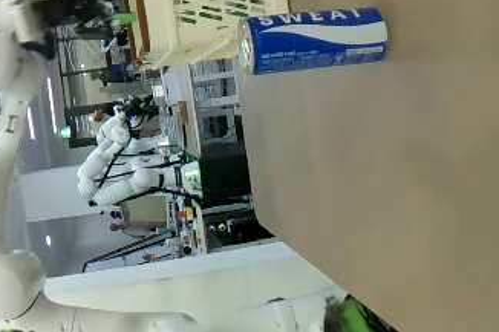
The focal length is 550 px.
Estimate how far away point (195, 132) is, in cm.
323.0
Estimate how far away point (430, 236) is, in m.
0.45
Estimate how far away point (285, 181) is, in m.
0.89
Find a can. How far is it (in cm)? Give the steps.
Pixel: (279, 43)
Endpoints: (309, 12), (315, 67)
Apparent span = sqrt((315 - 309)**2 + (67 - 12)**2) = 55 px
Actual span ~ 4.9 cm
Depth = focal length * actual span / apparent span = 550 * 4.9 / 55 = 49.0 cm
